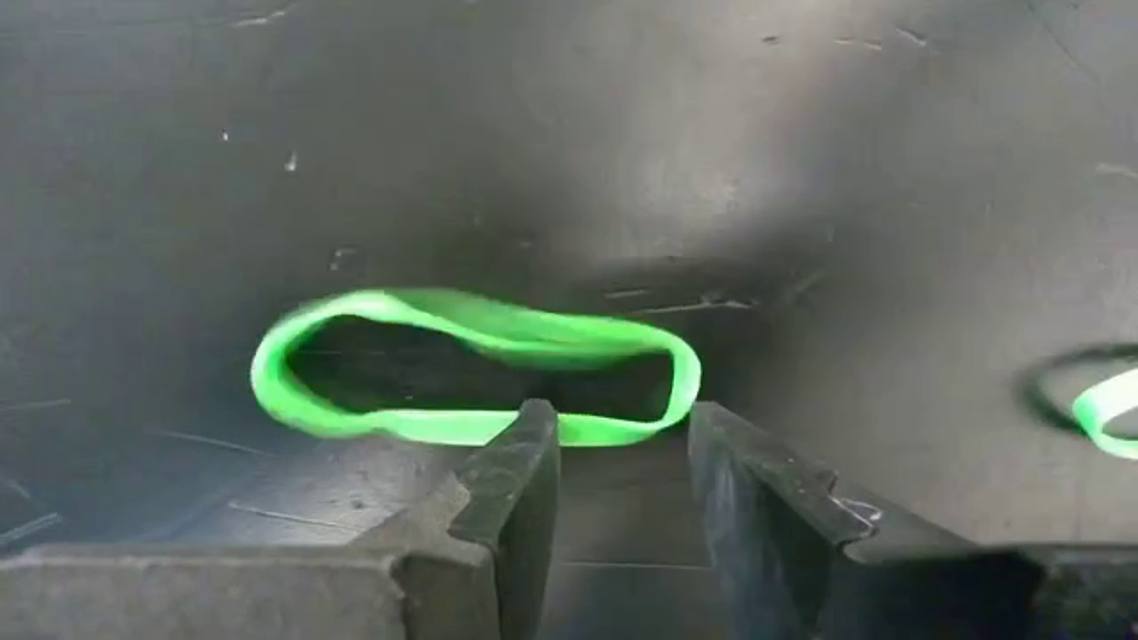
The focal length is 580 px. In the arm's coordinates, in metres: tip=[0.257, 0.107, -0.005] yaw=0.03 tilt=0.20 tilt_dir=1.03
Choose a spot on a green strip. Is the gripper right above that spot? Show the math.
Green strip: at (1108, 399)
Spot straight below the gripper: (627, 425)
Gap right in the image: about 0.105 m
Gap up in the image: about 0.000 m
Image right, in the arm's axes = (cos(yaw), sin(yaw)) = (cos(0.03), sin(0.03)) = (1.000, 0.030)
Image up, in the arm's axes = (-sin(yaw), cos(yaw)) = (-0.030, 1.000)
Move = gap right * image right + gap up * image up = 0.105 * (1.000, 0.030) + 0.000 * (-0.030, 1.000) = (0.105, 0.003) m
Target = tip + move = (0.257, 0.107) + (0.105, 0.003) = (0.362, 0.110) m
Distance to move = sqrt(0.105^2 + 0.003^2) = 0.105 m
Lined up (within 0.02 m)? 0.105 >= 0.02, so no
